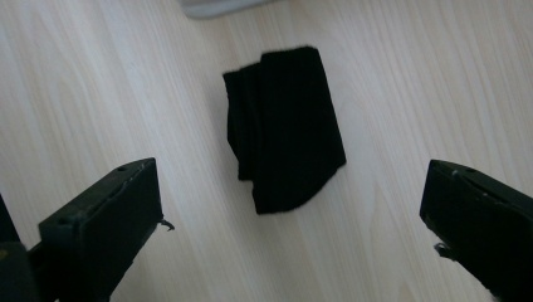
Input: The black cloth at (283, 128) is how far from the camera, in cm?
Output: 19.1 centimeters.
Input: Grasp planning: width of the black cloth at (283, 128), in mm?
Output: 80 millimeters.
